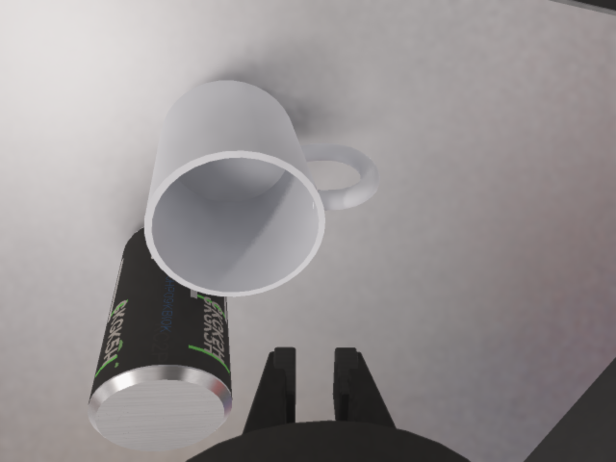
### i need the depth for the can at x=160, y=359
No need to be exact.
I'd estimate 20cm.

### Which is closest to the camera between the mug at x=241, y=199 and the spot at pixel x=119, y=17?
Should be the spot at pixel x=119, y=17.

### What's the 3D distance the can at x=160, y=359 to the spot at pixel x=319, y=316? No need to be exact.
They're about 19cm apart.

